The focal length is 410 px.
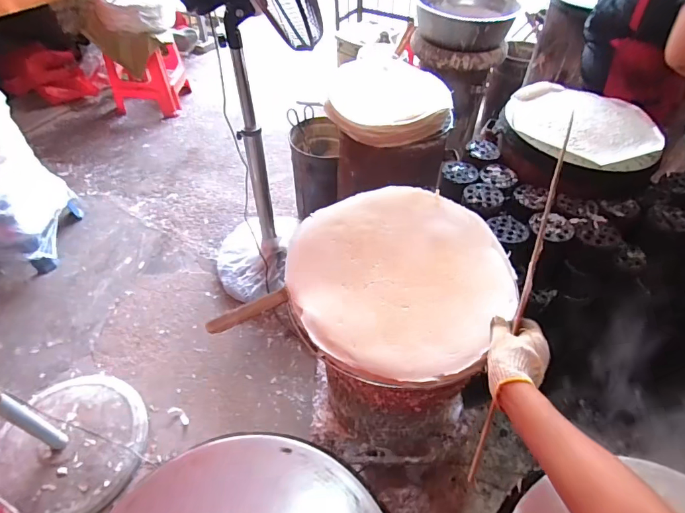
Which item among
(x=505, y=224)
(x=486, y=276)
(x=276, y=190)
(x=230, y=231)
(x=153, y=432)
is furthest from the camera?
(x=276, y=190)

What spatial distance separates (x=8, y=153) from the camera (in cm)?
155.4

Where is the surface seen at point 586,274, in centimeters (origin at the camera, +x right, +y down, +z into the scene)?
(59.0, 4.2, 98.4)

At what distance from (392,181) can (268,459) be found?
3.486ft

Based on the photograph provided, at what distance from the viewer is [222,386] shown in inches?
56.97

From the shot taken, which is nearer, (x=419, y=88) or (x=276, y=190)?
(x=419, y=88)

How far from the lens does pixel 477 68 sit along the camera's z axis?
2.045m

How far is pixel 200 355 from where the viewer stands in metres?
1.523

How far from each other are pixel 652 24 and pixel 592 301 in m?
0.852

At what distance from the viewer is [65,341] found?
1.545 meters

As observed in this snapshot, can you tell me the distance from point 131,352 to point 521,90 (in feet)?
5.185

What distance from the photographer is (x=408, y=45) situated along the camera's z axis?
7.591ft

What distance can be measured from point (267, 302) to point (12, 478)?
1.122m

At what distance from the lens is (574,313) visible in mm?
1036

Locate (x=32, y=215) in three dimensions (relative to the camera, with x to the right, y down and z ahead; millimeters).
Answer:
(-1226, -164, 1660)

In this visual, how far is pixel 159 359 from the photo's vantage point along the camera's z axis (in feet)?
4.880

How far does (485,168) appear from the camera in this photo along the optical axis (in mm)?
1125

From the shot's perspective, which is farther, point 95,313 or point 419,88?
point 95,313

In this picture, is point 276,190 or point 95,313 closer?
point 95,313

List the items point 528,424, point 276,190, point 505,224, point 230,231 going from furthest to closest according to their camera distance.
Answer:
point 276,190 > point 230,231 > point 505,224 > point 528,424

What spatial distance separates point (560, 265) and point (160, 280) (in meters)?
1.486

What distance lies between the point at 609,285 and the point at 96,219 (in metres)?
2.066

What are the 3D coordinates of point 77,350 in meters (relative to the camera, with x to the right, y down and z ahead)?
(-0.964, 0.341, 1.523)
